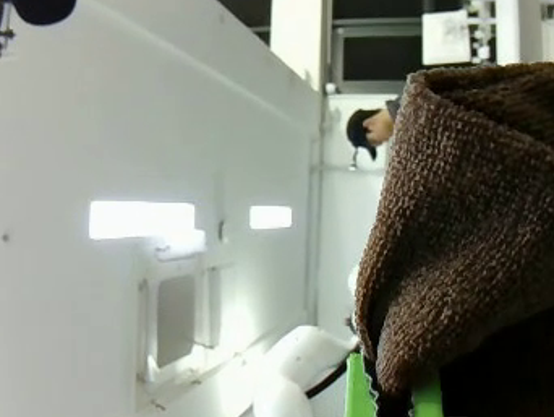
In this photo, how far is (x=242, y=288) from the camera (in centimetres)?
410.8

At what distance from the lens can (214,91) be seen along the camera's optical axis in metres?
3.740

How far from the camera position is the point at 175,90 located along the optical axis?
3277mm

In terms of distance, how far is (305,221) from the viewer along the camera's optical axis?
17.519 feet

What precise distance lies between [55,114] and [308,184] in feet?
10.876

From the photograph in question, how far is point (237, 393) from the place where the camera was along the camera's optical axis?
4018 millimetres

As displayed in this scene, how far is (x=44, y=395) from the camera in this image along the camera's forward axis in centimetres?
217.8

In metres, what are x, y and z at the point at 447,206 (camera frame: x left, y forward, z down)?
(-0.033, 0.112, 0.000)

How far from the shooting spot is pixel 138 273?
2.894 meters

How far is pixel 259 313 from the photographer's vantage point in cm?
438.4

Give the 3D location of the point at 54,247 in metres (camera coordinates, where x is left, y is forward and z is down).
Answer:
(0.906, 2.289, 0.157)

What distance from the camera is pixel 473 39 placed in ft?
15.067

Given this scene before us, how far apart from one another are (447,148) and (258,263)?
426.2 centimetres

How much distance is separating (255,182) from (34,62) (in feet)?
7.611

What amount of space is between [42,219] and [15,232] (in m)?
0.167

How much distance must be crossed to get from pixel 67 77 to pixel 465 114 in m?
2.493

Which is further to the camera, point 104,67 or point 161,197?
point 161,197

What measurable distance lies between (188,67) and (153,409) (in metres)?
1.952

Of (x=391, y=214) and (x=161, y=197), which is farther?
(x=161, y=197)

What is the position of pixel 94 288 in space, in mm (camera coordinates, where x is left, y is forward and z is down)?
(817, 2550, 355)

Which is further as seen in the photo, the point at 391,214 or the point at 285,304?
the point at 285,304

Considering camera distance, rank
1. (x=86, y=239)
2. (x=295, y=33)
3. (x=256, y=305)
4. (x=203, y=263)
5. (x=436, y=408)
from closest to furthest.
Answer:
(x=436, y=408) → (x=86, y=239) → (x=203, y=263) → (x=256, y=305) → (x=295, y=33)

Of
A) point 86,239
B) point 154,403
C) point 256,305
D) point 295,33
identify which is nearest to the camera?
point 86,239
